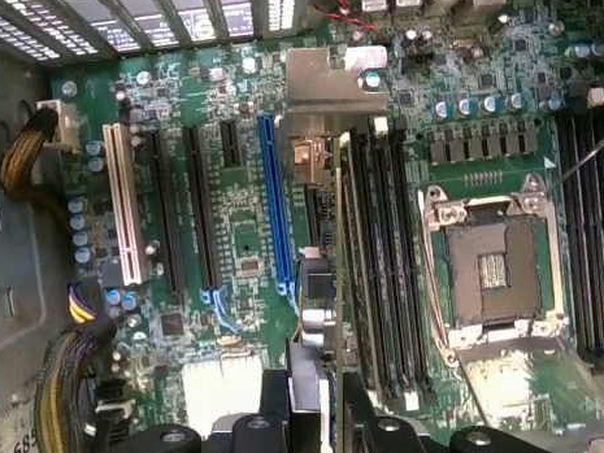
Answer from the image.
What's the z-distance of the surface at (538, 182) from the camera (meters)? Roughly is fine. About 0.29 meters
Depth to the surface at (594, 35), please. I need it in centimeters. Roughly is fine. About 29 centimeters
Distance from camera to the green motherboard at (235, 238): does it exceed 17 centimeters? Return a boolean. True
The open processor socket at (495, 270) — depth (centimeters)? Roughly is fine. About 29 centimeters
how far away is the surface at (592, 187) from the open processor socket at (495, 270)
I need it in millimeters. About 70 millimeters
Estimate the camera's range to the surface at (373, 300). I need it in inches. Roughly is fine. About 11 inches
